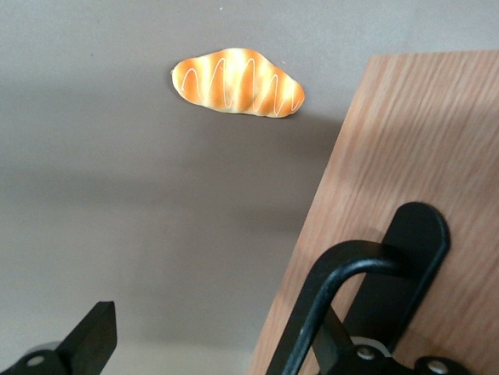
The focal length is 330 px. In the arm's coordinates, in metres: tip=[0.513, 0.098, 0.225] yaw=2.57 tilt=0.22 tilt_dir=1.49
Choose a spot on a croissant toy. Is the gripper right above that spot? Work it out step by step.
Croissant toy: pixel (238, 83)
Going straight down, the gripper lands at: (201, 160)
Error right in the image: about 0.039 m
Error up in the image: about 0.086 m
Image right, in the arm's axes = (cos(yaw), sin(yaw)) = (cos(2.57), sin(2.57)) = (-0.841, 0.541)
Image up, in the arm's axes = (-sin(yaw), cos(yaw)) = (-0.541, -0.841)
Move = error right * image right + error up * image up = 0.039 * (-0.841, 0.541) + 0.086 * (-0.541, -0.841) = (-0.079, -0.051) m
New position = tip + move = (0.513, 0.098) + (-0.079, -0.051) = (0.434, 0.047) m
Length of the move = sqrt((-0.079)^2 + (-0.051)^2) = 0.094 m
Lined up (within 0.02 m)? 0.094 >= 0.02, so no
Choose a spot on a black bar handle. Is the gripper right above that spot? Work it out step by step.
Black bar handle: pixel (314, 293)
Going straight down, the gripper lands at: (201, 160)
Error right in the image: about 0.039 m
Error up in the image: about 0.022 m (measured parallel to the ground, though from here the point appears below the landing spot)
Image right, in the arm's axes = (cos(yaw), sin(yaw)) = (cos(2.57), sin(2.57)) = (-0.841, 0.541)
Image up, in the arm's axes = (-sin(yaw), cos(yaw)) = (-0.541, -0.841)
Move = error right * image right + error up * image up = 0.039 * (-0.841, 0.541) + 0.022 * (-0.541, -0.841) = (-0.045, 0.003) m
New position = tip + move = (0.513, 0.098) + (-0.045, 0.003) = (0.468, 0.101) m
Length of the move = sqrt((-0.045)^2 + 0.003^2) = 0.045 m
Lined up (within 0.02 m)? 0.045 >= 0.02, so no
